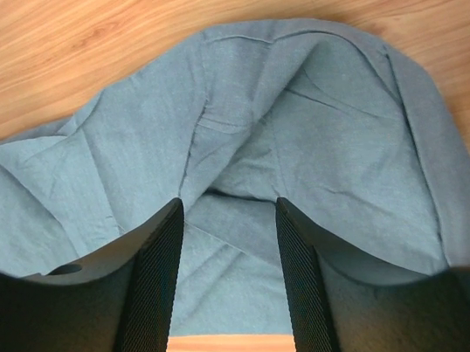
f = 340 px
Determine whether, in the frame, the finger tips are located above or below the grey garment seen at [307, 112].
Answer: below
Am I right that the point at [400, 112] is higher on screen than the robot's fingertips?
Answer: yes
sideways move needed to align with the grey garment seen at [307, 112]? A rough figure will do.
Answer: right 5 centimeters
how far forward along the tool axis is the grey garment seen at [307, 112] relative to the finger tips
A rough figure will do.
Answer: 8 centimeters
